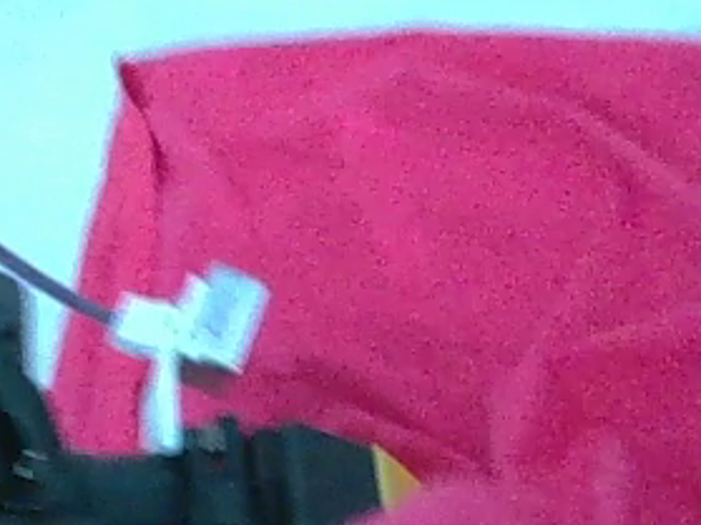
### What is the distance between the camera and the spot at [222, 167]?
54.9cm from the camera.

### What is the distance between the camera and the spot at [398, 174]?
48.2cm from the camera.

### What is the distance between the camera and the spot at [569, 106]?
42.8cm from the camera.

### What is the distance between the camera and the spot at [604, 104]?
42.8cm from the camera.

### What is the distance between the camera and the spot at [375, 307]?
46.4cm from the camera.

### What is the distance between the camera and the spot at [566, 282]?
41.2cm from the camera.

